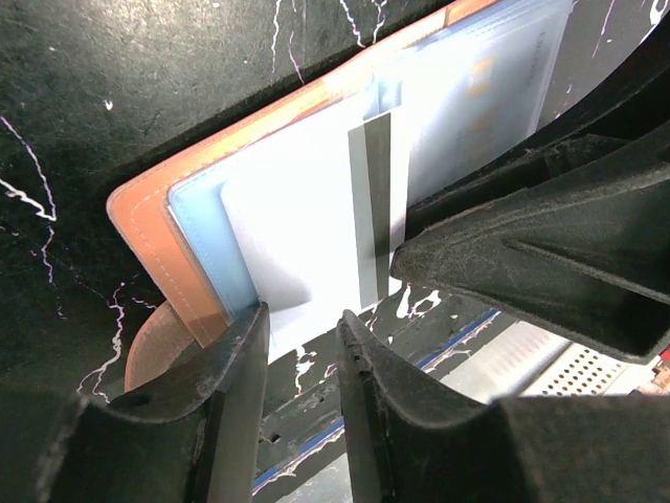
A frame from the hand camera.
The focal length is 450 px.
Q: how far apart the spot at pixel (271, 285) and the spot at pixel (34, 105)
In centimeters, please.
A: 8.0 centimeters
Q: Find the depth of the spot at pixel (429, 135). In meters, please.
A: 0.138 meters
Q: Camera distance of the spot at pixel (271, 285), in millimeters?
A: 139 millimeters
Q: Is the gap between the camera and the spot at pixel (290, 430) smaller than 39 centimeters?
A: yes
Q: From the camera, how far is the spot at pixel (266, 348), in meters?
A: 0.140 meters
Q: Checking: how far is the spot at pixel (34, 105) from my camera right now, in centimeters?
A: 7.6 centimeters
